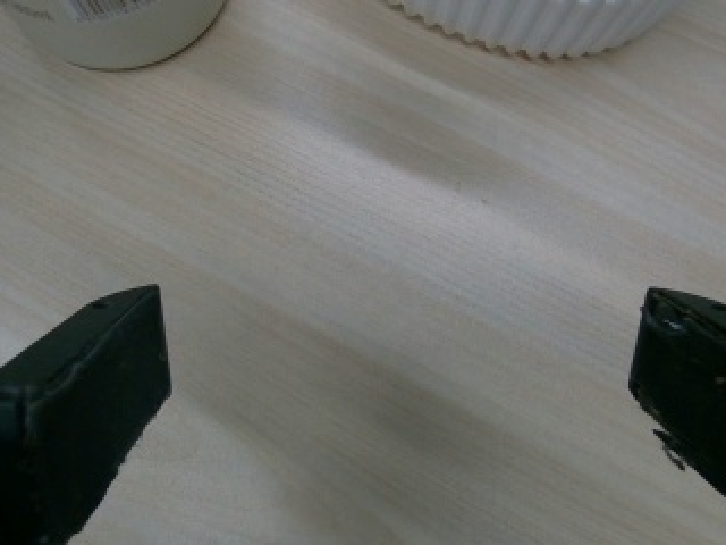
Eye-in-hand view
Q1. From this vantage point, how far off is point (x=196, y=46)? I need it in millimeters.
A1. 172 millimeters

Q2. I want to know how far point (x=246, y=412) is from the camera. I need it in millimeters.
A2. 146 millimeters

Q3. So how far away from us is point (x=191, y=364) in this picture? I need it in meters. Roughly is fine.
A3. 0.15 meters

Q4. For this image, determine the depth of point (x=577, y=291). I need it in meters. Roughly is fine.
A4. 0.16 meters

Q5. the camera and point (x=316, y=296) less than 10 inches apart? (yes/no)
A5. Yes

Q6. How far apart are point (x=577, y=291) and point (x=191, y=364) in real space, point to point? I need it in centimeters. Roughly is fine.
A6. 12 centimeters

